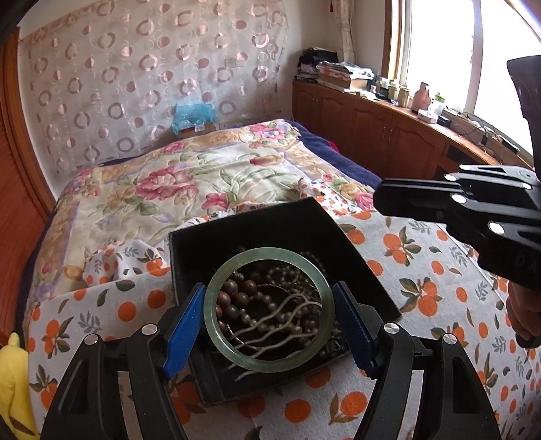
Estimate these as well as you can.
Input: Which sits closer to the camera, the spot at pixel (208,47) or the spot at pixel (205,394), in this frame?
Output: spot at pixel (205,394)
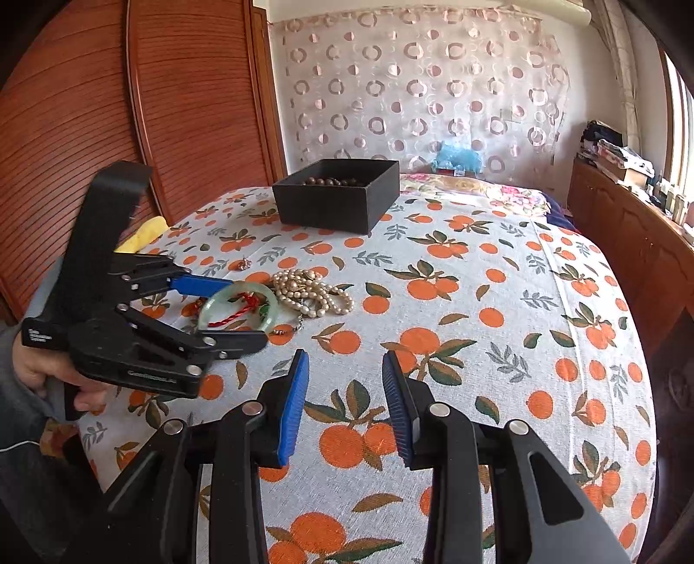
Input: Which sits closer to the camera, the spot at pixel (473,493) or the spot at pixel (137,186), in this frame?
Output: spot at pixel (473,493)
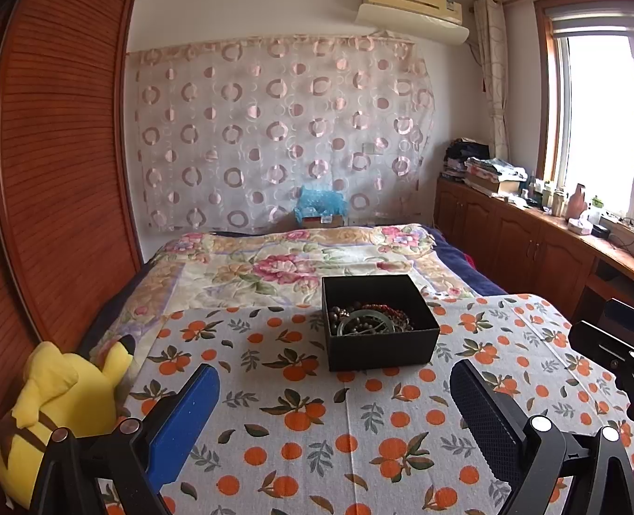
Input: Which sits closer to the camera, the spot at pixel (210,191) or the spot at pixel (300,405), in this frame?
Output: spot at pixel (300,405)
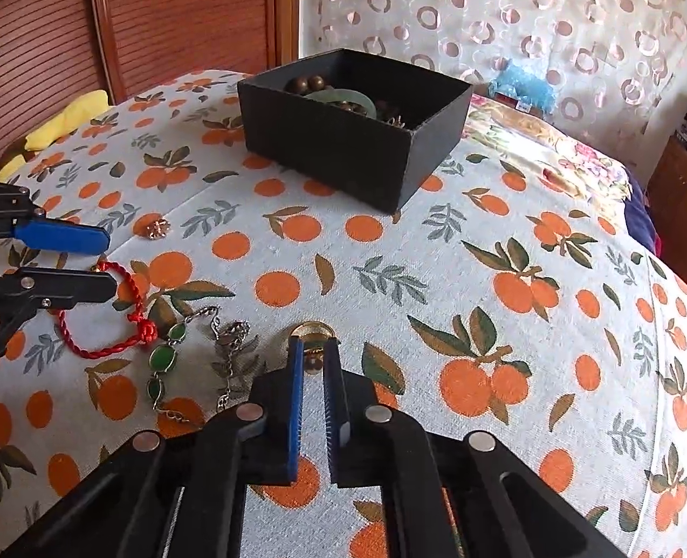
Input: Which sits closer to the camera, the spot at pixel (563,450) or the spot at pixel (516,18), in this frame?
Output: spot at pixel (563,450)
